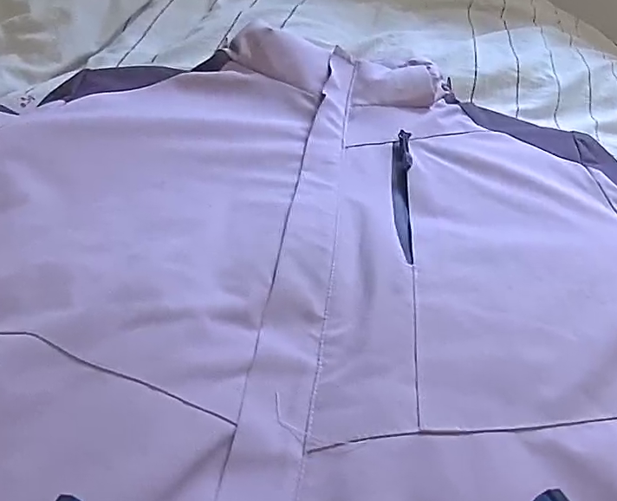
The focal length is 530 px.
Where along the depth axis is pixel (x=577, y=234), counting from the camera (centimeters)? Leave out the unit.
31.6
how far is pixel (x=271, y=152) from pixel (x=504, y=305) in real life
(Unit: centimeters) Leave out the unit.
18.9
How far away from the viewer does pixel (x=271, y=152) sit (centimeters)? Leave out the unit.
36.6
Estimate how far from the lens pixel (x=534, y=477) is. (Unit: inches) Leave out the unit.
6.9
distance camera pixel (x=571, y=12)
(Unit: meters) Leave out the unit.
0.922
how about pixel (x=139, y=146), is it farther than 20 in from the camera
no
